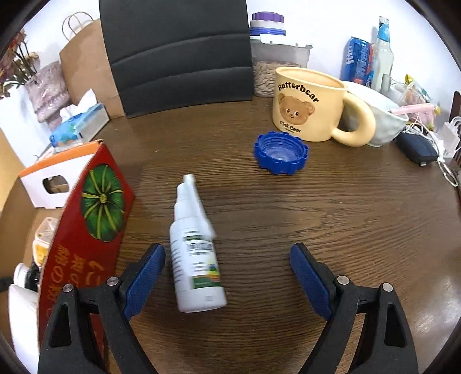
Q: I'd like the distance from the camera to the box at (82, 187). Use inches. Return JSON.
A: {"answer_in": 3.5}
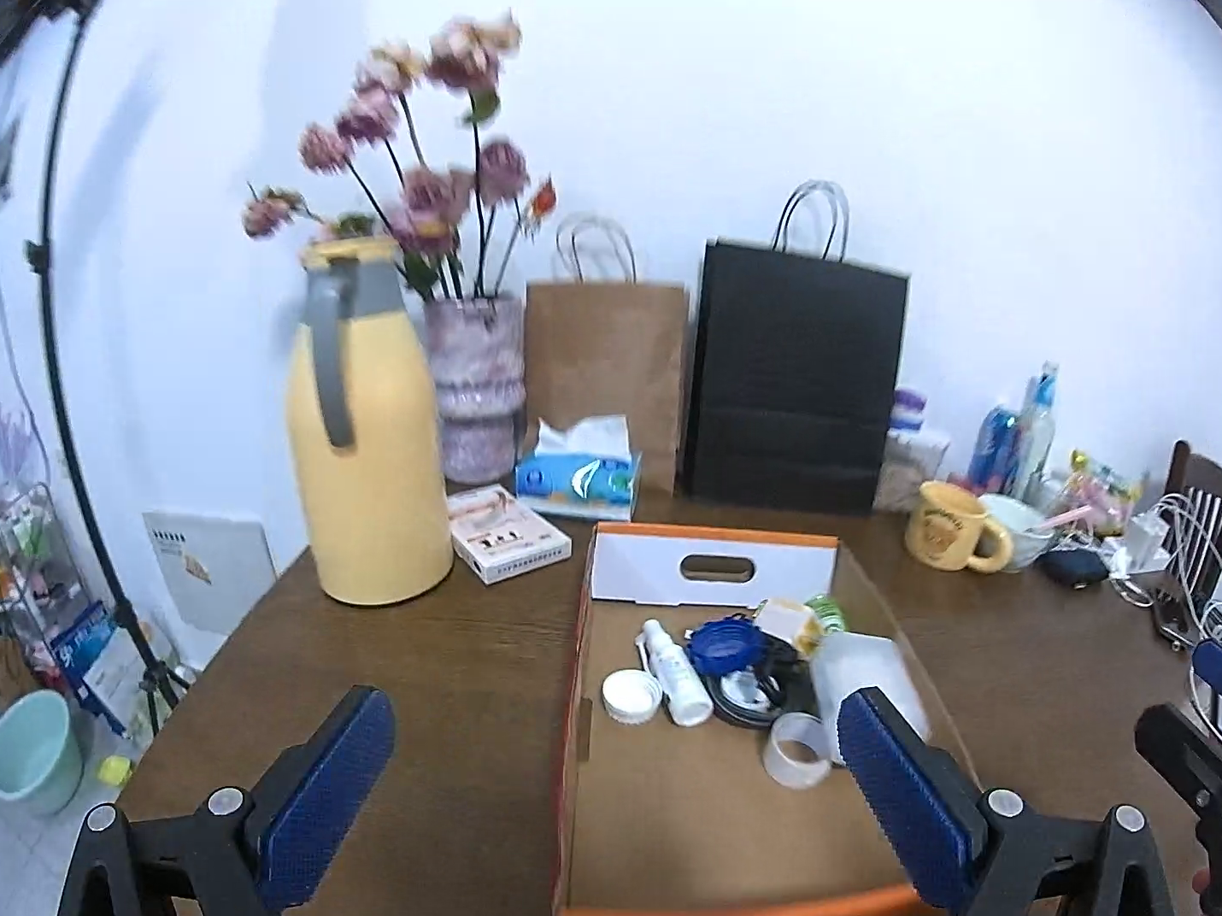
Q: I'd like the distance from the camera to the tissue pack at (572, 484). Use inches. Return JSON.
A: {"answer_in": 22.8}
